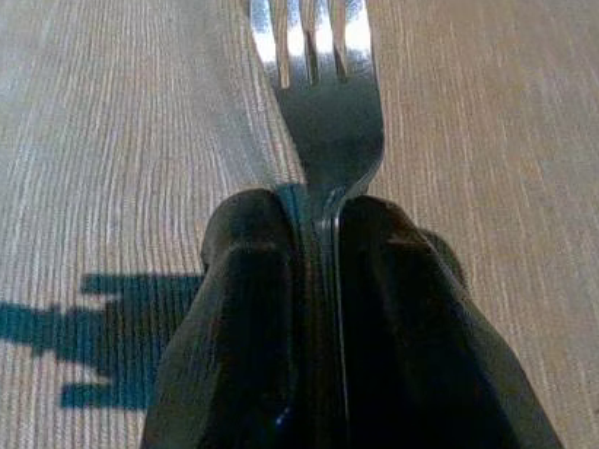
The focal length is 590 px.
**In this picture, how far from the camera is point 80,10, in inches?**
The depth is 6.5 inches.

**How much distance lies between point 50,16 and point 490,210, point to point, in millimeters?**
roughly 126 millimeters

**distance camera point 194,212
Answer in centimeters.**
Close to 11.9 centimeters.

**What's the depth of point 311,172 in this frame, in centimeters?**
I'd say 11.7 centimeters.

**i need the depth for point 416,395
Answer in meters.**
Maybe 0.062 meters.

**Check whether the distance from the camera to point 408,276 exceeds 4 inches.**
No.

